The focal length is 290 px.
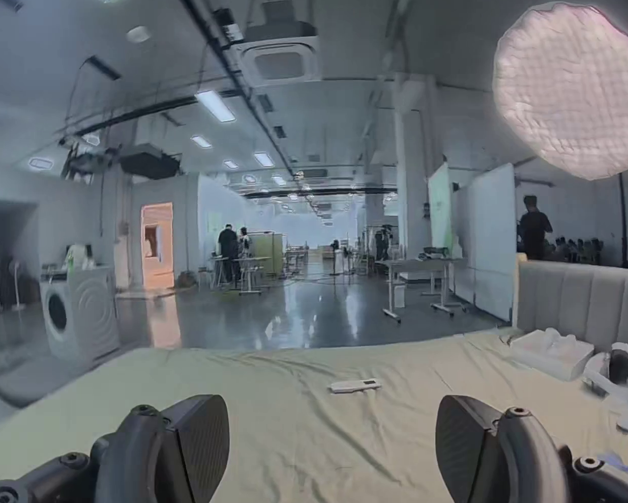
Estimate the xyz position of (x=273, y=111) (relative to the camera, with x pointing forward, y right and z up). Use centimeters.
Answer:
(728.5, -113.5, 381.5)

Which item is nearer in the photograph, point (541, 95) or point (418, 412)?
point (418, 412)

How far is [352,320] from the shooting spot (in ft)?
11.656

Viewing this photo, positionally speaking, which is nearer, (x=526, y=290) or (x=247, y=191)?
(x=526, y=290)

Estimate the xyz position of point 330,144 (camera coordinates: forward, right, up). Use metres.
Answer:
(7.852, 0.440, 3.026)

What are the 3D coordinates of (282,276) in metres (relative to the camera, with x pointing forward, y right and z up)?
(6.995, -0.771, -0.596)

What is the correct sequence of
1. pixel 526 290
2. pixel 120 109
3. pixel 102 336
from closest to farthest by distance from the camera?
pixel 526 290 → pixel 102 336 → pixel 120 109

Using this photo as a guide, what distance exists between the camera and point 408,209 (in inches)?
241.28

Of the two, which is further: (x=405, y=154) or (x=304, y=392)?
(x=405, y=154)

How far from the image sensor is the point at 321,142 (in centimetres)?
785.1

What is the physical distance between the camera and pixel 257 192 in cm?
767.1

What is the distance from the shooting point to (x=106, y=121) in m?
4.692

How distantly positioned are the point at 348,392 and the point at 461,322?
2.805 metres

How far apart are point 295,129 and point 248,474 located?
324.83 inches

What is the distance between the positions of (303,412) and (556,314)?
1083 mm

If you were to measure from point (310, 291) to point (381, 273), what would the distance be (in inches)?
82.66

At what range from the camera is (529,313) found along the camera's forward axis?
3.610 ft

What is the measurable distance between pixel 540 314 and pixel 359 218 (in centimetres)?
636.8

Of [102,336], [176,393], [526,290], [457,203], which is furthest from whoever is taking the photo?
[457,203]

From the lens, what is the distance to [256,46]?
2831 millimetres

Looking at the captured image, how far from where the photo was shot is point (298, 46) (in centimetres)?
290.1

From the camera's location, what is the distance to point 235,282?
641.8 centimetres

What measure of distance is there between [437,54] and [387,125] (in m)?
2.436
